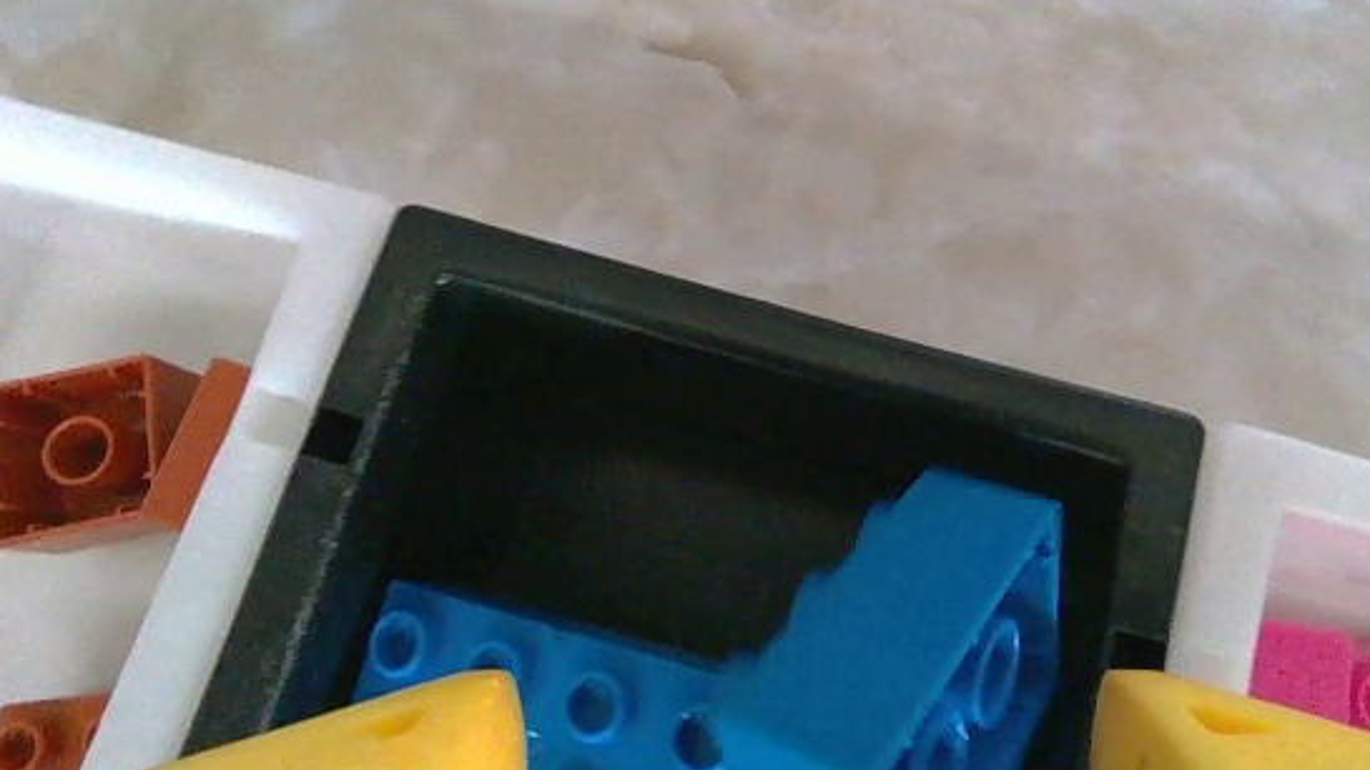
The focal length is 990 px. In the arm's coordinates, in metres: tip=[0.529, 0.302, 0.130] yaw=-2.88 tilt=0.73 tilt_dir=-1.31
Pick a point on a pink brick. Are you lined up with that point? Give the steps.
Pink brick: at (1300, 663)
Spot straight below the gripper: (809, 712)
Offset right in the picture ~ 0.088 m
Offset up in the picture ~ 0.002 m
Picture right, in the arm's axes = (cos(yaw), sin(yaw)) = (cos(-2.88), sin(-2.88)) = (-0.966, -0.259)
Picture up, in the arm's axes = (-sin(yaw), cos(yaw)) = (0.259, -0.966)
Move = offset right * picture right + offset up * picture up = 0.088 * (-0.966, -0.259) + 0.002 * (0.259, -0.966) = (-0.084, -0.025) m
Target = tip + move = (0.529, 0.302) + (-0.084, -0.025) = (0.445, 0.277) m
Distance to move = sqrt((-0.084)**2 + (-0.025)**2) = 0.088 m
Lined up (within 0.02 m)? 0.088 >= 0.02, so no
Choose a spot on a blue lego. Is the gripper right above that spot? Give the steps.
Blue lego: at (879, 728)
Spot straight below the gripper: (809, 712)
Offset right in the picture ~ 0.007 m
Offset up in the picture ~ -0.002 m
Picture right, in the arm's axes = (cos(yaw), sin(yaw)) = (cos(-2.88), sin(-2.88)) = (-0.966, -0.259)
Picture up, in the arm's axes = (-sin(yaw), cos(yaw)) = (0.259, -0.966)
Move = offset right * picture right + offset up * picture up = 0.007 * (-0.966, -0.259) + (-0.002) * (0.259, -0.966) = (-0.007, 0.000) m
Target = tip + move = (0.529, 0.302) + (-0.007, 0.000) = (0.522, 0.302) m
Distance to move = sqrt((-0.007)**2 + 0.000**2) = 0.007 m
Lined up (within 0.02 m)? 0.007 < 0.02, so yes
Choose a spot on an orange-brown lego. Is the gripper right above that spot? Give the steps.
Orange-brown lego: at (109, 445)
Spot straight below the gripper: (809, 712)
Offset right in the picture ~ -0.135 m
Offset up in the picture ~ 0.043 m
Picture right, in the arm's axes = (cos(yaw), sin(yaw)) = (cos(-2.88), sin(-2.88)) = (-0.966, -0.259)
Picture up, in the arm's axes = (-sin(yaw), cos(yaw)) = (0.259, -0.966)
Move = offset right * picture right + offset up * picture up = -0.135 * (-0.966, -0.259) + 0.043 * (0.259, -0.966) = (0.142, -0.007) m
Target = tip + move = (0.529, 0.302) + (0.142, -0.007) = (0.671, 0.295) m
Distance to move = sqrt(0.142**2 + (-0.007)**2) = 0.142 m
Lined up (within 0.02 m)? 0.142 >= 0.02, so no
